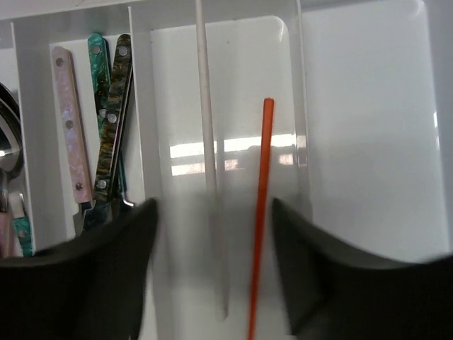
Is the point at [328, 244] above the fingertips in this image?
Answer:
no
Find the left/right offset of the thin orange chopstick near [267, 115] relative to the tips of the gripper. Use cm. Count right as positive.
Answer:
+3
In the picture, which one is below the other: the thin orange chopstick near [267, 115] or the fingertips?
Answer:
the fingertips
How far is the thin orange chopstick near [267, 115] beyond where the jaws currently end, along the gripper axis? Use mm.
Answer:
71
